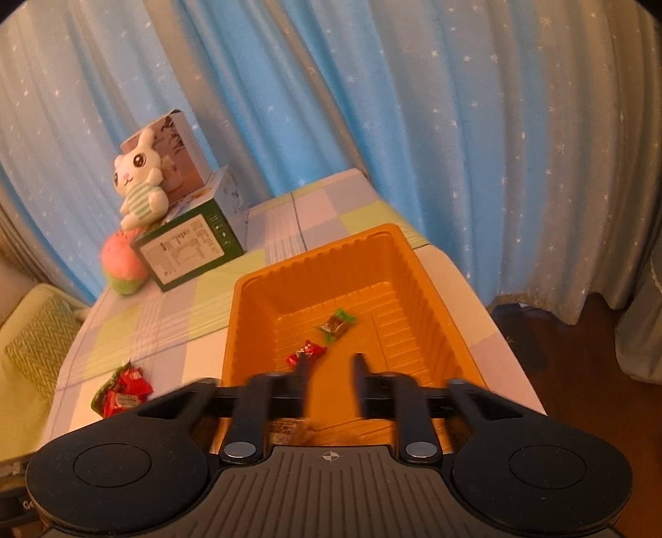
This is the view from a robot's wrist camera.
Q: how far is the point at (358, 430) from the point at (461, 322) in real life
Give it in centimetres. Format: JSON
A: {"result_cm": 15.6}
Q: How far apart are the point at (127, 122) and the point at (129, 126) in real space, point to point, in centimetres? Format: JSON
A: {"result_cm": 1.8}
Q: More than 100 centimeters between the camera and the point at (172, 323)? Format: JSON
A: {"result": false}
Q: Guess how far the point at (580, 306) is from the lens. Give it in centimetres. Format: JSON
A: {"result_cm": 89.1}
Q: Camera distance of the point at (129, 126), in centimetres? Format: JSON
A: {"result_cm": 71.6}
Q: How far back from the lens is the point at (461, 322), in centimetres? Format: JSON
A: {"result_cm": 31.1}
